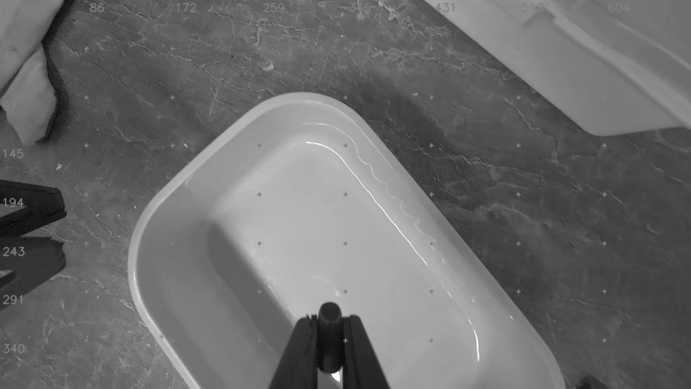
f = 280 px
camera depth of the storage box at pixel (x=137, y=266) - 0.161 meters
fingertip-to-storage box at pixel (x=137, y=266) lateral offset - left: 0.111 meters
